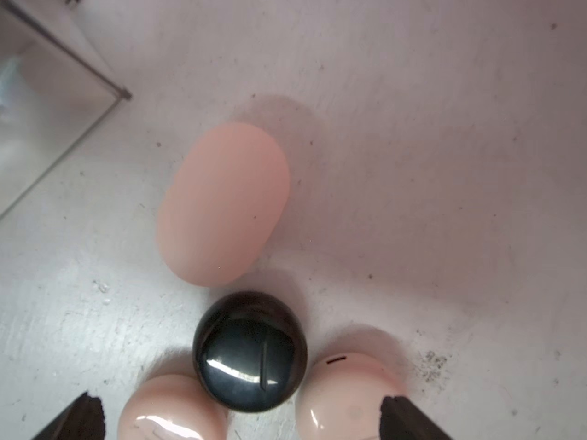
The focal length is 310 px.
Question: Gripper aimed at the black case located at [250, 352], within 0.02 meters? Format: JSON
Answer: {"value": true}

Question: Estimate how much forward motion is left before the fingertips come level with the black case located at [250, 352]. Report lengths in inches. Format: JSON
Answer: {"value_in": 1.3}

